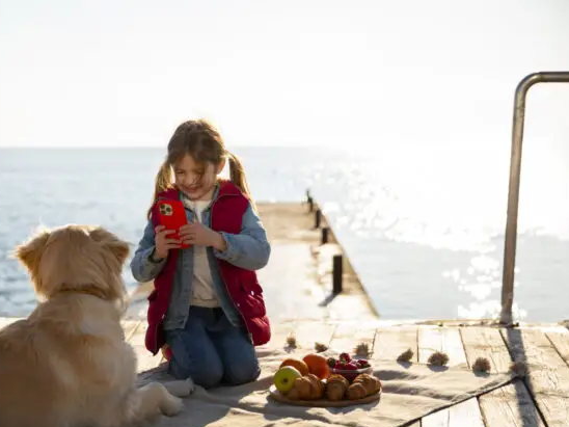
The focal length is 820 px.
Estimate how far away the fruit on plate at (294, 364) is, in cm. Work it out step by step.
Opposite edges: (281, 363), (309, 371)
Actual span ≈ 17.6 cm
Span in pixels = √((309 − 281)² + (371 − 363)²) = 29 px
Distance from the camera = focal length × actual span ÷ span in pixels = 820 × 17.6 ÷ 29 = 497.7 cm
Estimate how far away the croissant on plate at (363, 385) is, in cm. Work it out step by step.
Opposite edges: (345, 394), (381, 384)
Actual span ≈ 21.8 cm
Span in pixels = √((381 − 345)² + (394 − 384)²) = 37 px
Distance from the camera = focal length × actual span ÷ span in pixels = 820 × 21.8 ÷ 37 = 483.1 cm
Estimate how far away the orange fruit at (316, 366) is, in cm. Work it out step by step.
Opposite edges: (303, 361), (327, 361)
Actual span ≈ 15.2 cm
Span in pixels = 327 − 303 = 24 px
Distance from the camera = focal length × actual span ÷ span in pixels = 820 × 15.2 ÷ 24 = 519.3 cm
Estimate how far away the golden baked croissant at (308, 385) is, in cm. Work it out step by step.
Opposite edges: (287, 392), (324, 392)
Actual span ≈ 21.3 cm
Span in pixels = 324 − 287 = 37 px
Distance from the camera = focal length × actual span ÷ span in pixels = 820 × 21.3 ÷ 37 = 472.1 cm
